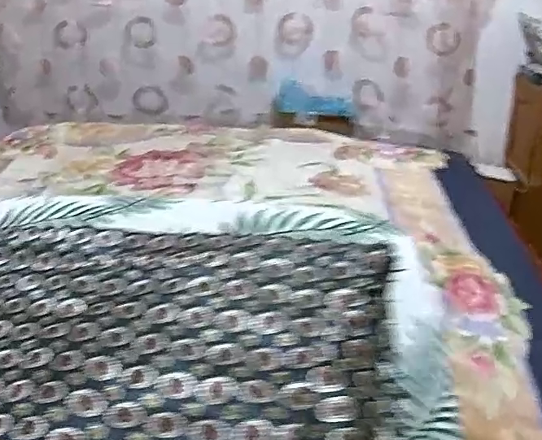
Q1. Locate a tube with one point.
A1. I'd need a view that shows the tube, and this one doesn't.

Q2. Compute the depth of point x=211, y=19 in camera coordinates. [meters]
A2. Its depth is about 1.99 metres.

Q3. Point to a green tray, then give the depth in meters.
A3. I can't see the green tray here.

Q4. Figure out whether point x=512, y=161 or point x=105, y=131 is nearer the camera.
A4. Going with point x=105, y=131.

